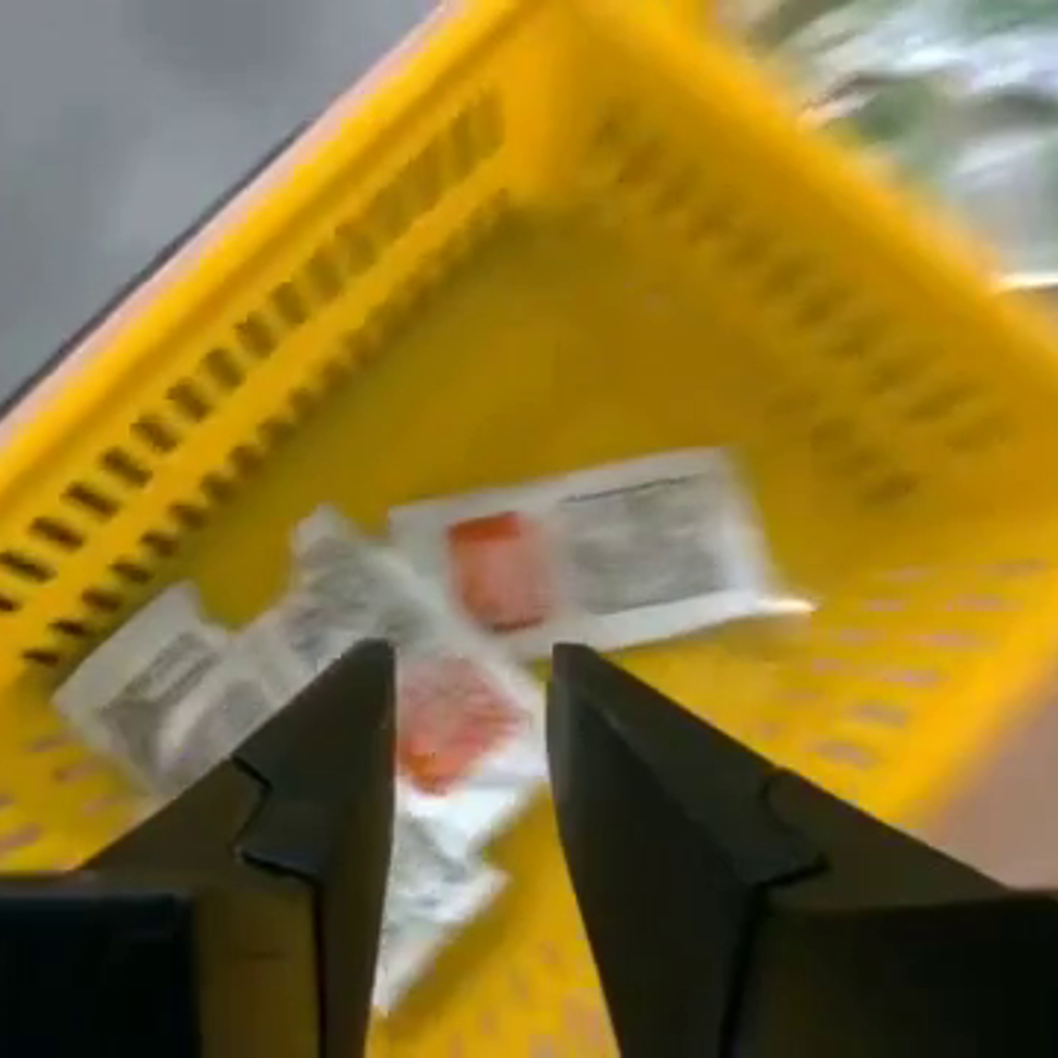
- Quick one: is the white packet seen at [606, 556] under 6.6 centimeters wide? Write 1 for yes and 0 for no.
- 1
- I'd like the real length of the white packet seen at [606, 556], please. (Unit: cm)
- Maybe 5.5 centimeters.
